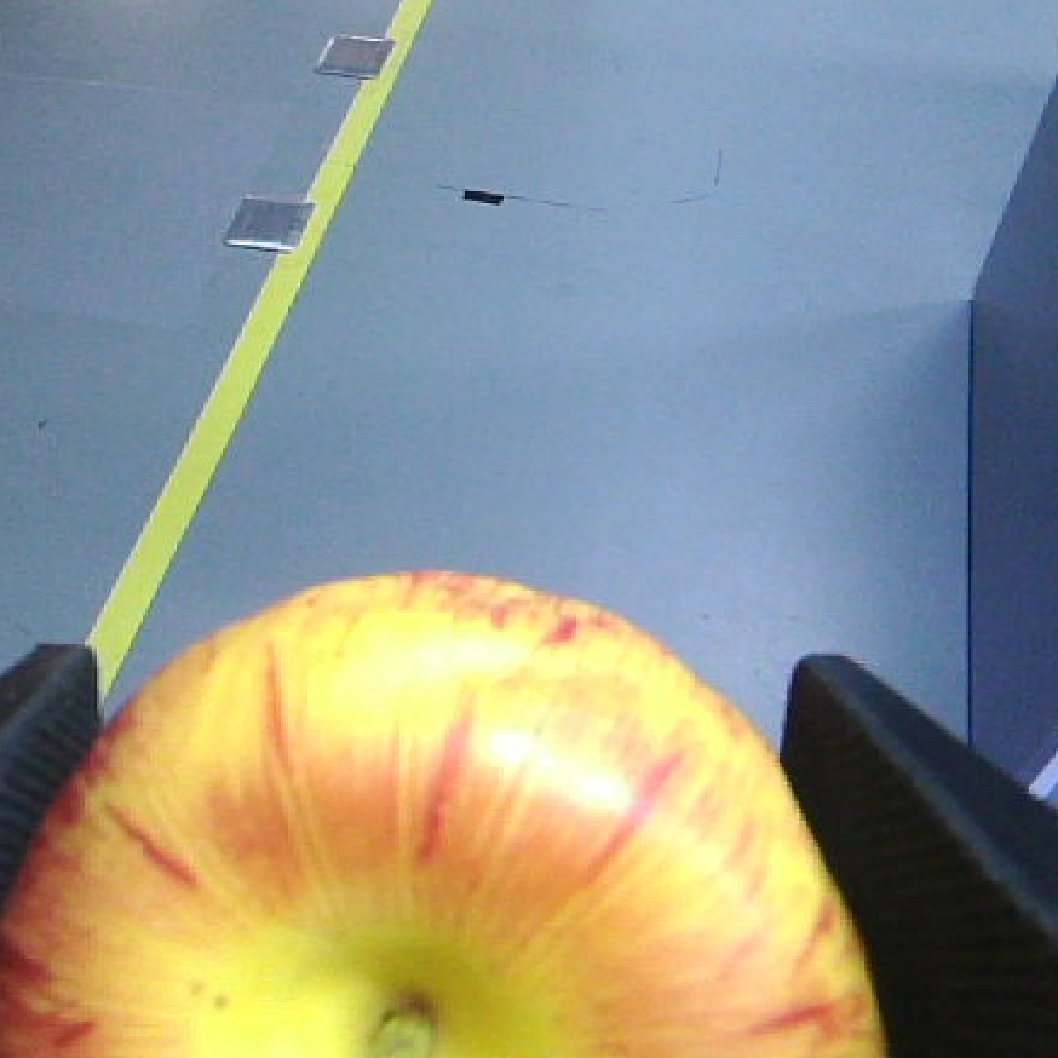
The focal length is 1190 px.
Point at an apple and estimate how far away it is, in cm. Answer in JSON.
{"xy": [422, 814], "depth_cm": 9.4}
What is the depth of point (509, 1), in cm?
217.7
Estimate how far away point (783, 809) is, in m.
0.103
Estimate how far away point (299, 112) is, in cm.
202.7
